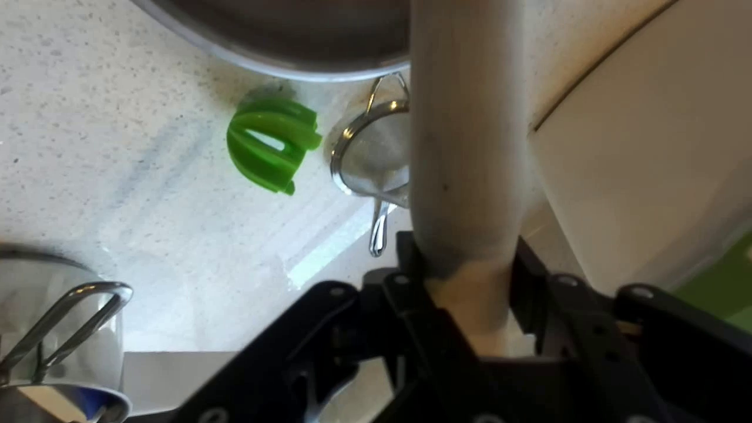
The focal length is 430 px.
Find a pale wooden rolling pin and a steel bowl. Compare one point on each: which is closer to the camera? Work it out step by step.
Pale wooden rolling pin: pixel (468, 172), depth ≈ 13.4 cm
Steel bowl: pixel (356, 30), depth ≈ 22.3 cm
Depths: 13.4 < 22.3
Answer: pale wooden rolling pin
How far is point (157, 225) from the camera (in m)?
0.346
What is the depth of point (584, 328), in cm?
9.7
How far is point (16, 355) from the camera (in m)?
0.245
